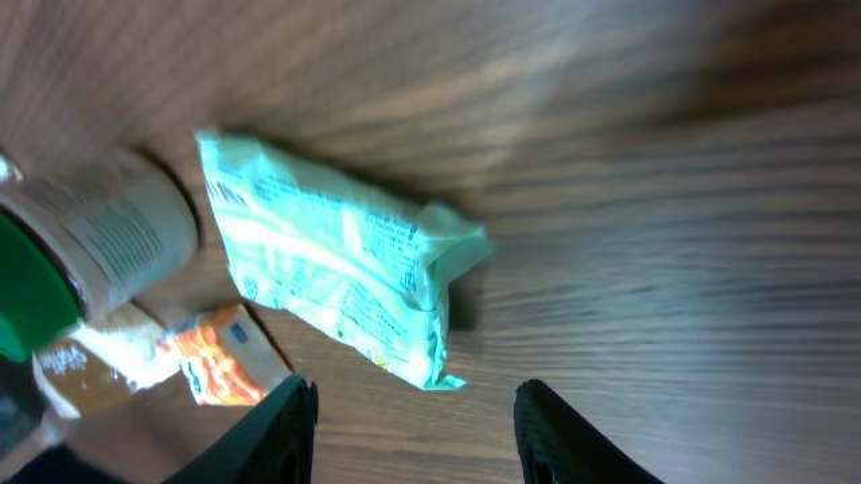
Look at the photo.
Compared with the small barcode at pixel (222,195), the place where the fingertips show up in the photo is lower.
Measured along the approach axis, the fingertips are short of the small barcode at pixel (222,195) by 9 cm.
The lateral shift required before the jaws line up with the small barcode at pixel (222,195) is 8 cm to the left.
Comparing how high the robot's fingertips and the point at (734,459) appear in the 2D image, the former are higher.
